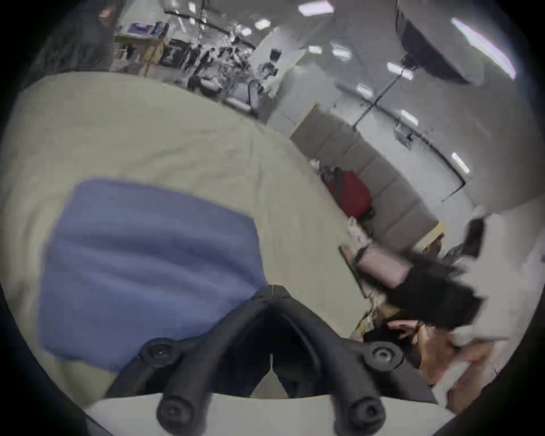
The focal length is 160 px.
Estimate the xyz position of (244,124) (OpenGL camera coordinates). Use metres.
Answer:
(-0.151, 0.501, -0.757)

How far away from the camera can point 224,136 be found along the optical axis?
46.6cm

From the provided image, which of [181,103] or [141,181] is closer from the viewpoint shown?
[141,181]

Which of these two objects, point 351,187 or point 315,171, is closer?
point 351,187

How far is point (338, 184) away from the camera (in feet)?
2.45

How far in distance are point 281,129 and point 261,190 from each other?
3.21 meters

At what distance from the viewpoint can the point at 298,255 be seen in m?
0.30

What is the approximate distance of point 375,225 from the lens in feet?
2.38

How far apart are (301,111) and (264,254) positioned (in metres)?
3.43

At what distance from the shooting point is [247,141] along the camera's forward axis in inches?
22.29

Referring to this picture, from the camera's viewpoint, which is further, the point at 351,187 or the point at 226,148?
the point at 351,187

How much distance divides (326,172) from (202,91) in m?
3.37

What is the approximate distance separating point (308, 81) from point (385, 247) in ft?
10.47

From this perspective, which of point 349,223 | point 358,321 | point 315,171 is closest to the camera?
point 358,321

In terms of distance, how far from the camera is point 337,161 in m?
0.89

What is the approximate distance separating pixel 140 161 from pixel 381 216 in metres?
0.93

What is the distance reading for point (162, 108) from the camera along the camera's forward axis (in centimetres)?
35.6

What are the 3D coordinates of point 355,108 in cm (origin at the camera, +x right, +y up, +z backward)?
(366.8, 491.5, -548.1)

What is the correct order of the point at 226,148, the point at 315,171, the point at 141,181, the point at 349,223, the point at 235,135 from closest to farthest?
the point at 141,181 < the point at 226,148 < the point at 235,135 < the point at 349,223 < the point at 315,171

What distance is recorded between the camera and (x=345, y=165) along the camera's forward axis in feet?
2.80

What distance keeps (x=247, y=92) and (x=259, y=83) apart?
0.34 metres

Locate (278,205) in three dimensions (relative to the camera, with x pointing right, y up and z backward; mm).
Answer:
(14, 32, -383)

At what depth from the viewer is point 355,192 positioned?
0.69m
